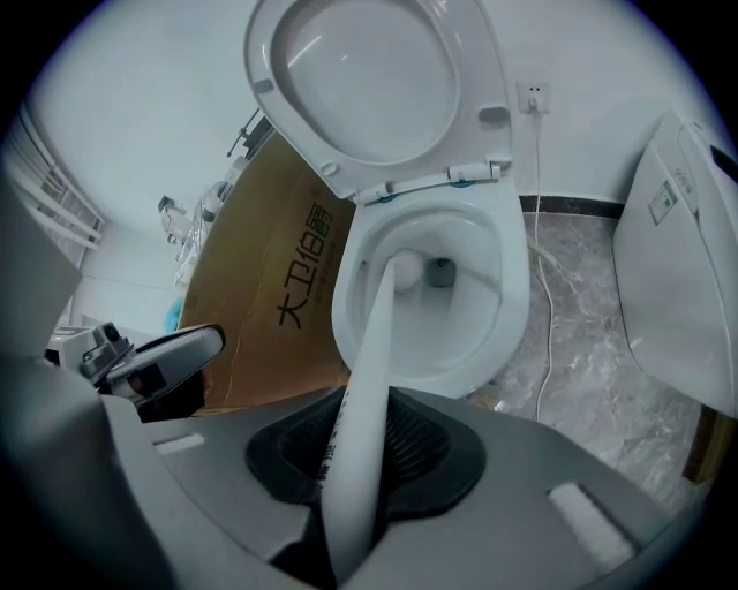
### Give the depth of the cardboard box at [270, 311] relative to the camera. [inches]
approx. 14.7 inches

